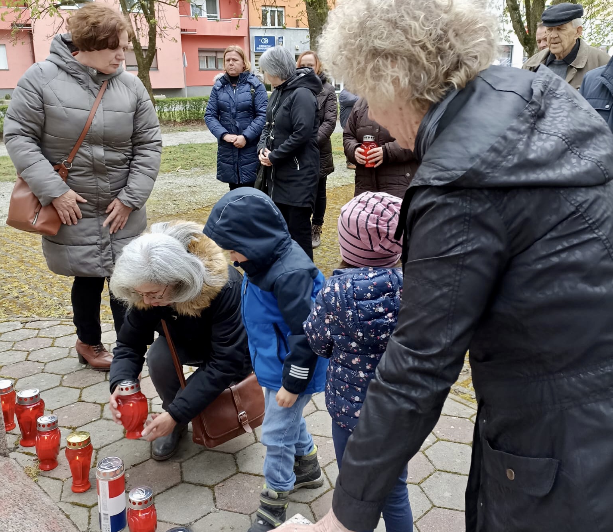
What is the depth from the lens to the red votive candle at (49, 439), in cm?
283.0
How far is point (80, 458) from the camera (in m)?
2.678
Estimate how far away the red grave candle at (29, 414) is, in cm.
302.1
